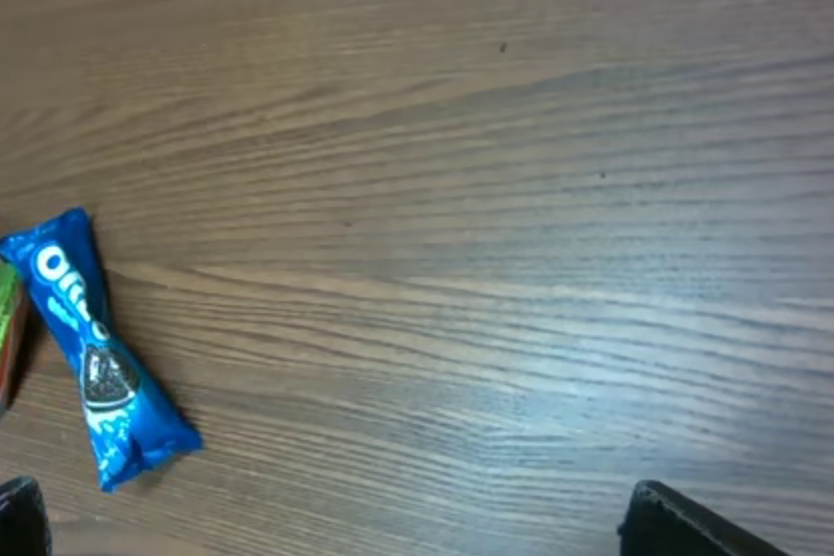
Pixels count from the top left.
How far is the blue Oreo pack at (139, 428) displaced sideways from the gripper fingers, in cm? 10.9 left
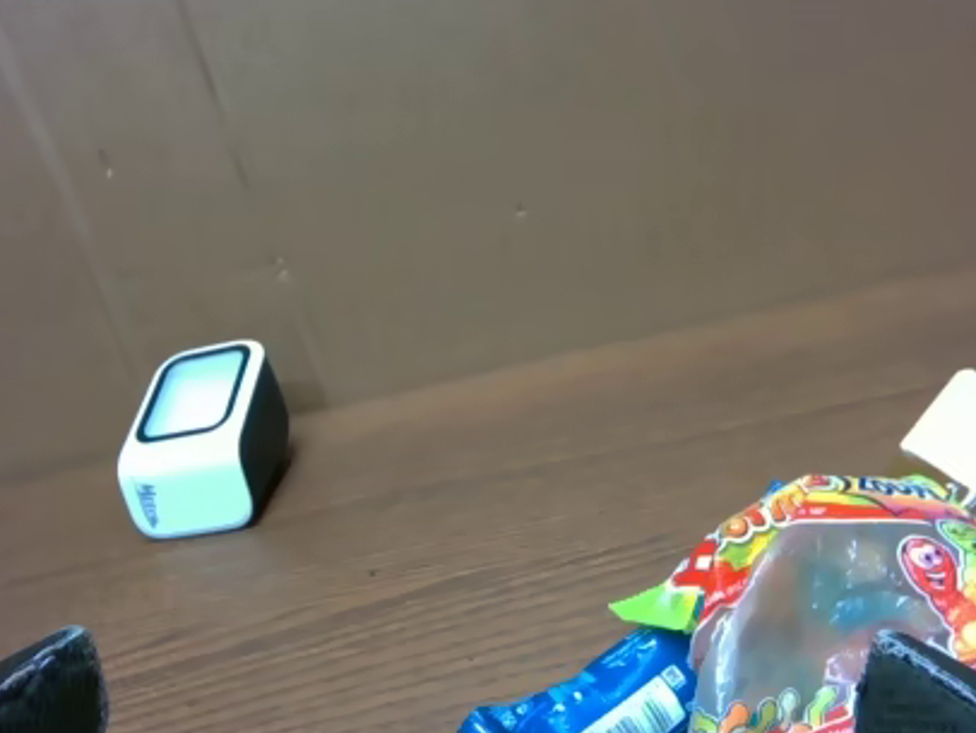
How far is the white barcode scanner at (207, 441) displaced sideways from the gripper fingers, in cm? 17.4 left
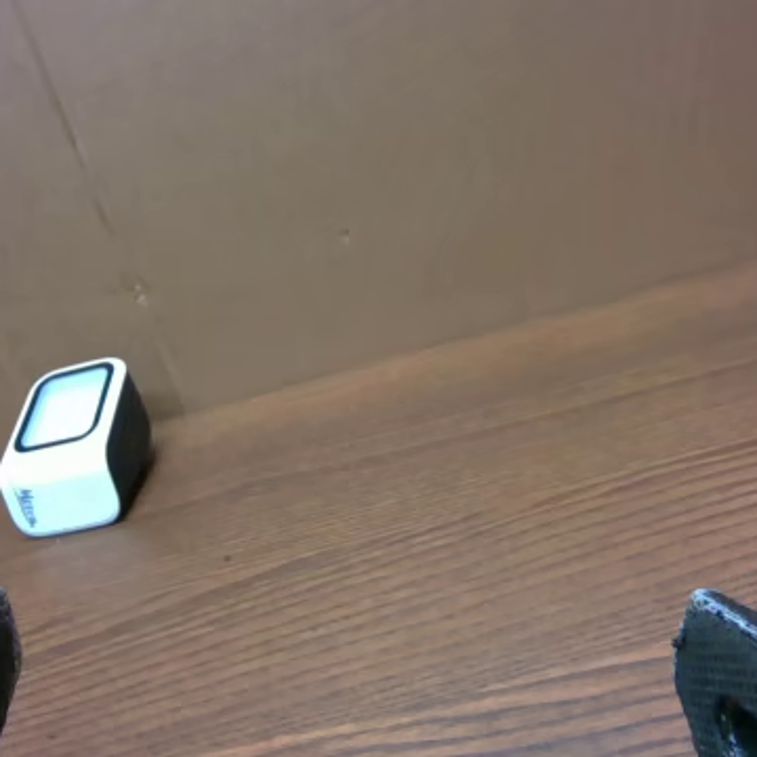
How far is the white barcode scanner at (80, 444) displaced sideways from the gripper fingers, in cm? 19.4 left
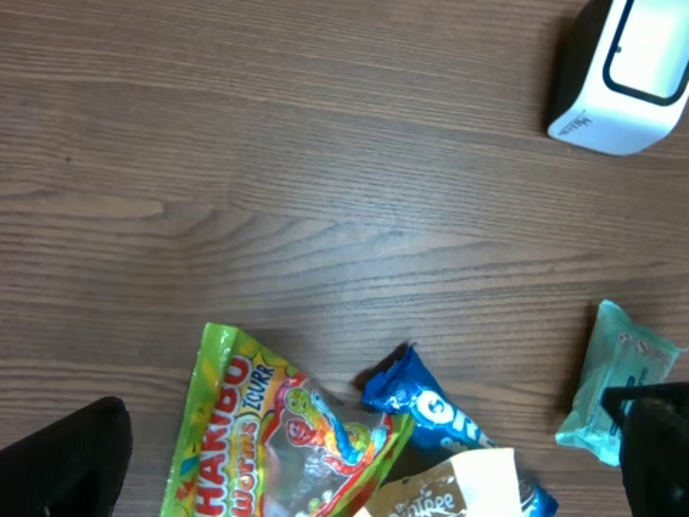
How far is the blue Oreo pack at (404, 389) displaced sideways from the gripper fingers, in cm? 2.6 right
